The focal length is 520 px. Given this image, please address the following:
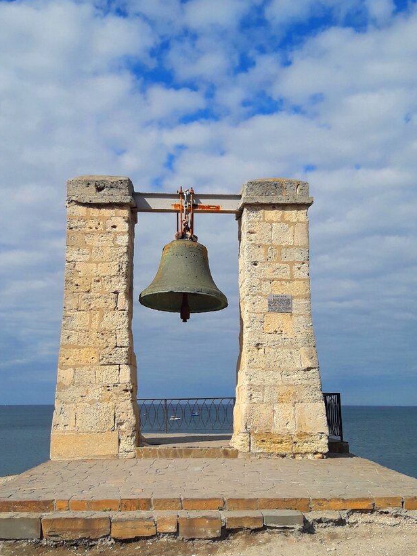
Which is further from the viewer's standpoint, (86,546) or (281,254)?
(281,254)

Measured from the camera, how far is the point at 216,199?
709 cm

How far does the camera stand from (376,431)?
191 feet

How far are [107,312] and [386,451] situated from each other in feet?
108

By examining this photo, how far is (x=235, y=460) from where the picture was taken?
19.5 ft

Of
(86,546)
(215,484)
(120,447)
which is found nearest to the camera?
(86,546)

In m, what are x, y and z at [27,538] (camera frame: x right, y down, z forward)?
(-1.33, 1.90, 3.77)

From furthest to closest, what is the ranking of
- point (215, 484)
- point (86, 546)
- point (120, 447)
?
point (120, 447), point (215, 484), point (86, 546)

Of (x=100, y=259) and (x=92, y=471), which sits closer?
(x=92, y=471)

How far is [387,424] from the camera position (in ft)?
249

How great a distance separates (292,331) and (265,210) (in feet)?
5.24

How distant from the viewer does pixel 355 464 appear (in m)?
5.82

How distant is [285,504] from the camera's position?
4.07m

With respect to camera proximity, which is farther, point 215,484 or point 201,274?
point 201,274

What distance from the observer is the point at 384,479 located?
4.86 m

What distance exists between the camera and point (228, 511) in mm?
3951

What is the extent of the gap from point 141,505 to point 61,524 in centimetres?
60

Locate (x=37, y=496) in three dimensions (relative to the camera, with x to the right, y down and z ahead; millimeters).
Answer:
(-1349, 1724, 4062)

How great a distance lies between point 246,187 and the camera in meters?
6.87

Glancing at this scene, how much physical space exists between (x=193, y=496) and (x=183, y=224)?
146 inches

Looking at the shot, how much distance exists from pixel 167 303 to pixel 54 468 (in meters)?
2.50

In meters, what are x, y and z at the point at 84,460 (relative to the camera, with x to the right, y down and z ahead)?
(-1.43, 2.11, 5.96)

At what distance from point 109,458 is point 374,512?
3164 mm
